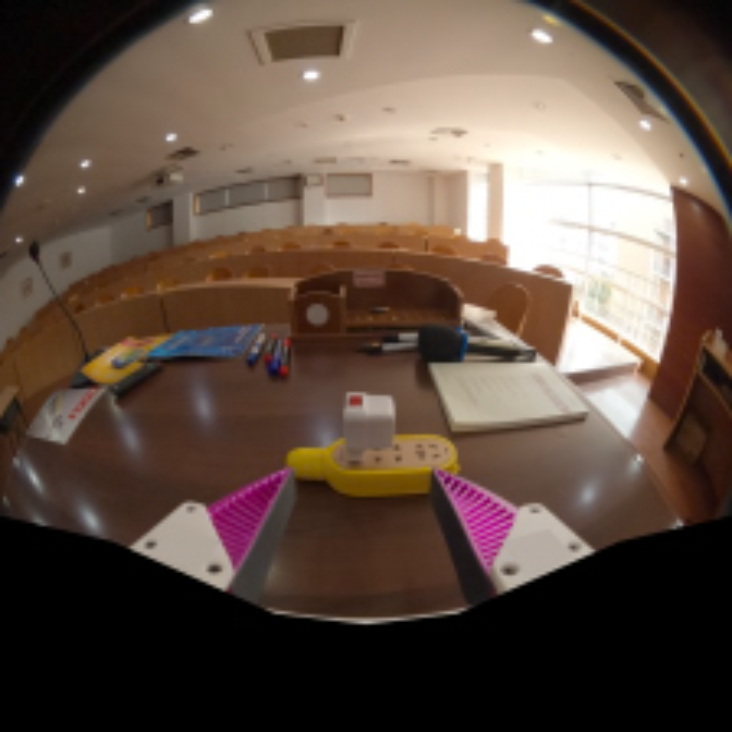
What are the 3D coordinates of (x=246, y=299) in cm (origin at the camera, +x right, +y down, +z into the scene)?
(-96.6, -53.2, 213.1)

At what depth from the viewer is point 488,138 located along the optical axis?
8.549 ft

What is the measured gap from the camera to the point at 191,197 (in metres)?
5.553

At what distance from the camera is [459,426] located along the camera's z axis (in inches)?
14.51

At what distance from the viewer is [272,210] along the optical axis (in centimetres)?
627.9

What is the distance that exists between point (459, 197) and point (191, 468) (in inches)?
287.15

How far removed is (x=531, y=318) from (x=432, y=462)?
2.482 m

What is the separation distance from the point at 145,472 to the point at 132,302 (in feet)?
10.579

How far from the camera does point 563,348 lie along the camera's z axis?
7.142 feet

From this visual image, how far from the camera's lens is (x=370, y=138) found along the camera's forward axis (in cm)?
322.4

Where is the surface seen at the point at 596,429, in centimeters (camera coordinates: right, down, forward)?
(37.0, 10.4, 33.6)

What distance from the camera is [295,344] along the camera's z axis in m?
0.631

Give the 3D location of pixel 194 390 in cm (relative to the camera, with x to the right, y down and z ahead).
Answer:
(-31.6, 4.7, 45.6)

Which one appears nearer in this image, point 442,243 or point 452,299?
point 452,299

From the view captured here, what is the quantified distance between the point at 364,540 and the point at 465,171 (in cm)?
715.7

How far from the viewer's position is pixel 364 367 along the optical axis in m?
0.533

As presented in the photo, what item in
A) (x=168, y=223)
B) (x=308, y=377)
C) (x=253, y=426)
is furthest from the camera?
(x=168, y=223)

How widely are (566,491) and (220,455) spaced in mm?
433

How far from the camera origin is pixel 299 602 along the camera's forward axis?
0.545 feet

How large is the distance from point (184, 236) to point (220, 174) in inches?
103.66

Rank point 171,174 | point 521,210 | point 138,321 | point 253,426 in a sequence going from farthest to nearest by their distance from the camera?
point 521,210, point 171,174, point 138,321, point 253,426

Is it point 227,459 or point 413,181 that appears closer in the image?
point 227,459

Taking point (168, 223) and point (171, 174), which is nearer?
point (171, 174)
